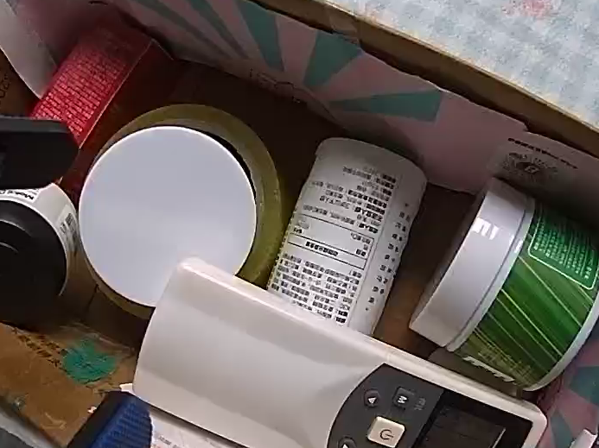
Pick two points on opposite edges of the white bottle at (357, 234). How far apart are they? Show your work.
Actual size ≈ 4.7 cm
Opposite edges: (292, 212), (403, 251)
Apparent size = √((403 - 292)² + (251 - 212)²) = 118 px
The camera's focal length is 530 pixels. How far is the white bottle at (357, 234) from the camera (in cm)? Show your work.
Depth = focal length · actual size / apparent size = 530 · 4.7 / 118 = 21.1 cm
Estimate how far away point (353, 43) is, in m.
0.17
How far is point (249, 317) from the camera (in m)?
0.19
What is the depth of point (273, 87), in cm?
24.0
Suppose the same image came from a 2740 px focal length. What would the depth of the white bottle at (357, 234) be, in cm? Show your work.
Depth = focal length · actual size / apparent size = 2740 · 4.7 / 118 = 109.1 cm
